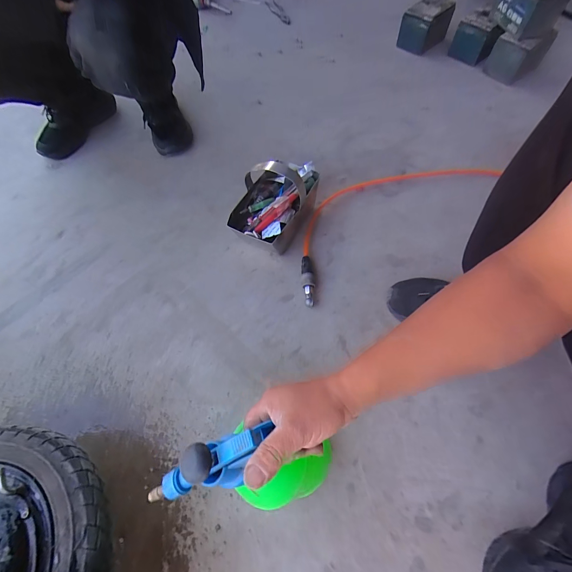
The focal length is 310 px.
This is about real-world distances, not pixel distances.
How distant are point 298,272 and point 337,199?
0.234 m

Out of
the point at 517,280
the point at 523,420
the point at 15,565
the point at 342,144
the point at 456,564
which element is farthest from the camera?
the point at 342,144

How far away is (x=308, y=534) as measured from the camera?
18.39 inches

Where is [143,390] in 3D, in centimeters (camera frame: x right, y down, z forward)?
(-26.2, 19.2, 56.6)

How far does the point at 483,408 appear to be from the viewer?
0.537m

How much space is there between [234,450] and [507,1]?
1386 millimetres

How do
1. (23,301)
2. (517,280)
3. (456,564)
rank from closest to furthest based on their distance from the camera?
(517,280), (456,564), (23,301)

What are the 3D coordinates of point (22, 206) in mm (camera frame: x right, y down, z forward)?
(-658, -199, 770)

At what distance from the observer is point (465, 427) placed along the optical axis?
1.742 feet

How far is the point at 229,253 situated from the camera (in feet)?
2.267

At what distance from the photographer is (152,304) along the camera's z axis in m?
0.637

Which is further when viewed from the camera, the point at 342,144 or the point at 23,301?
the point at 342,144

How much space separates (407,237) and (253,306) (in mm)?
382

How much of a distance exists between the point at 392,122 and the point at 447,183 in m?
0.254

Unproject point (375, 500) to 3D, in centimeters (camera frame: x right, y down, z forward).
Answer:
(14.0, 33.7, 48.6)

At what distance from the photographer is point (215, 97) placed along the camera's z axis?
892mm

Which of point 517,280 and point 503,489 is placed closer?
point 517,280

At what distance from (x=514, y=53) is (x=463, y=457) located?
111.1 cm

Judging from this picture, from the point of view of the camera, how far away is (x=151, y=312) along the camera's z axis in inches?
24.76

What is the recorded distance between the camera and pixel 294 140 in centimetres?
97.4

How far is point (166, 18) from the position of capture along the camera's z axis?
0.561 metres

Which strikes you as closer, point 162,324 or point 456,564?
point 456,564

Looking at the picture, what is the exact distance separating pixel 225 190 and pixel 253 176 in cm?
15.5
